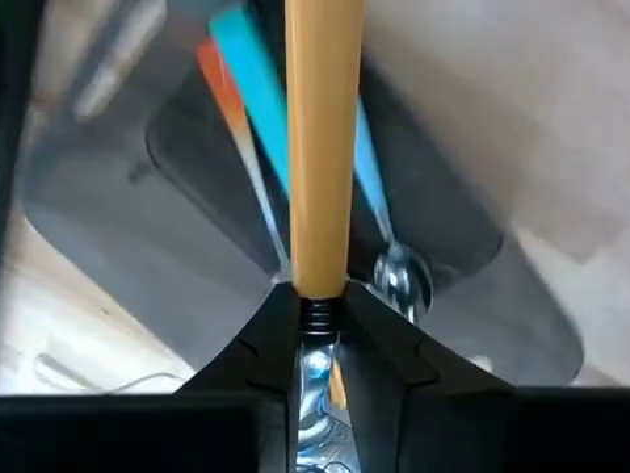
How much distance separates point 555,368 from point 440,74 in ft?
0.596

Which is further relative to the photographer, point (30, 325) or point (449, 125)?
point (30, 325)

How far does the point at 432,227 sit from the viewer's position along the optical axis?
0.227 meters

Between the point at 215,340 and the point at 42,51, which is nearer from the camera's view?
the point at 42,51

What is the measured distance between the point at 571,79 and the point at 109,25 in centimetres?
21.4

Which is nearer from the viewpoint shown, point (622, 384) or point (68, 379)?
point (622, 384)

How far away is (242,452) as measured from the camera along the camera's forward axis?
1.38 inches

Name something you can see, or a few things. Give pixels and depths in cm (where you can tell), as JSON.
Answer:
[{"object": "grey cutlery tray", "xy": [196, 197], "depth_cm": 24.3}, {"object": "orange-handled utensil", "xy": [324, 145]}]

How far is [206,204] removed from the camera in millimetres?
243

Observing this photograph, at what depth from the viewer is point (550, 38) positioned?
17.9 cm

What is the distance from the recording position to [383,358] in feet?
0.226

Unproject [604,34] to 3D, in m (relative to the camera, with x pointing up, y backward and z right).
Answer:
(0.080, -0.176, 0.115)

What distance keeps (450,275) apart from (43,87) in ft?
0.813

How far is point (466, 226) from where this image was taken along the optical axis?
0.733 feet

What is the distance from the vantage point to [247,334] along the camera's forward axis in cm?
7.6

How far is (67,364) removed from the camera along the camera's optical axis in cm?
33.8

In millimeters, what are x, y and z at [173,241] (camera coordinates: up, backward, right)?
(-3, -260, -88)

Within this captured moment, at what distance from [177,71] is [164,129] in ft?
0.105
